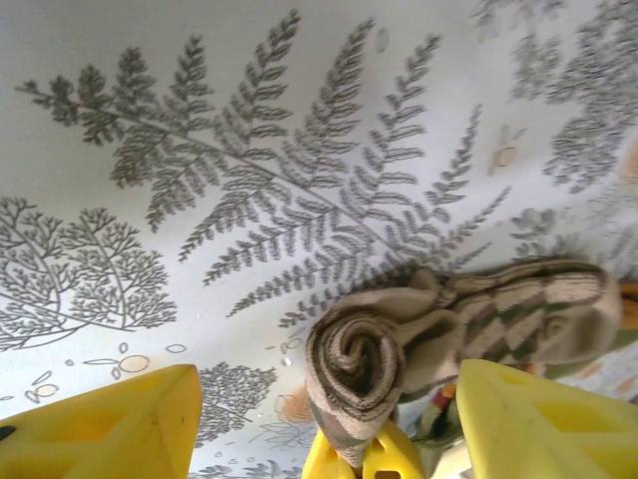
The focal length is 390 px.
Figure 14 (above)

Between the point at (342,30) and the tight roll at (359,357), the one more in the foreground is the point at (342,30).
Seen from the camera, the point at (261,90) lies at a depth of 8.8 cm.
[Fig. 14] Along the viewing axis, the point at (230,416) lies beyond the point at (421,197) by 4.1 cm.
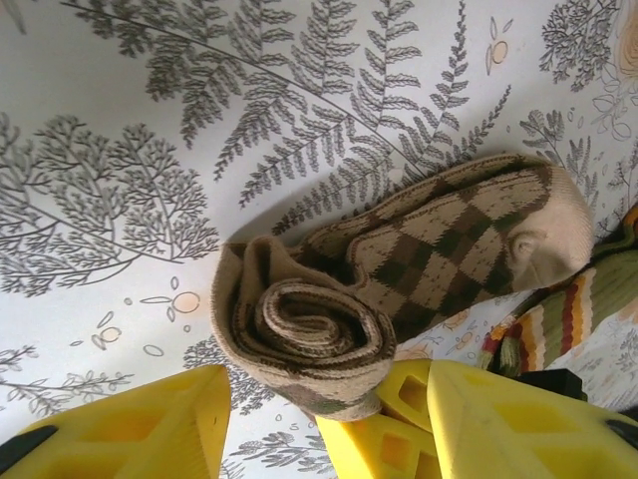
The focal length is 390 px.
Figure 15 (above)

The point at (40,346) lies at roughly 11.9 cm from the camera.
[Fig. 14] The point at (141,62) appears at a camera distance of 7.6 cm.
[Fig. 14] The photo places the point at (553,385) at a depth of 7.6 cm.
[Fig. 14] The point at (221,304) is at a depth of 12.6 cm.
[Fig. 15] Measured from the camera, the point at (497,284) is 19.7 cm away.
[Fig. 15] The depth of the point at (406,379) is 15.1 cm.
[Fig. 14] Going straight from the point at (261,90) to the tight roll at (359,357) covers 9.5 cm.
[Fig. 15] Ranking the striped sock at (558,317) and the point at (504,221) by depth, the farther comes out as the striped sock at (558,317).
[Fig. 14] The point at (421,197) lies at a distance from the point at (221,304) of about 7.5 cm.
